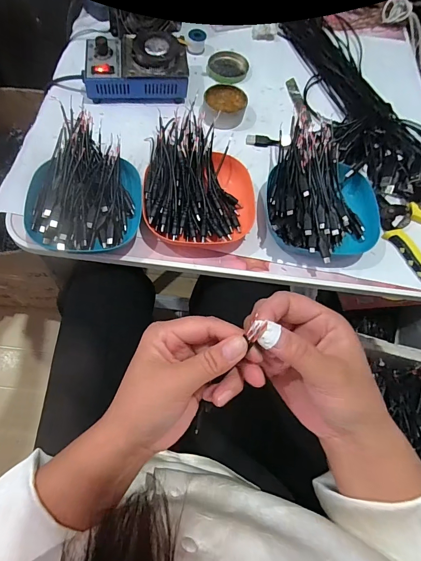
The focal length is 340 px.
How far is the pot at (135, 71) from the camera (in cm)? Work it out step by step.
Opposite edges: (83, 71), (188, 71)
True size ≈ 15.9 cm
Size in pixels = 188 − 83 = 105 px
Depth = focal length × true size ÷ size in pixels = 340 × 15.9 ÷ 105 = 51.5 cm
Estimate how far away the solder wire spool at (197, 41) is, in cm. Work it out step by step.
Opposite edges: (196, 28), (196, 54)
True size ≈ 4.4 cm
Size in pixels = 54 − 28 = 26 px
Depth = focal length × true size ÷ size in pixels = 340 × 4.4 ÷ 26 = 57.5 cm
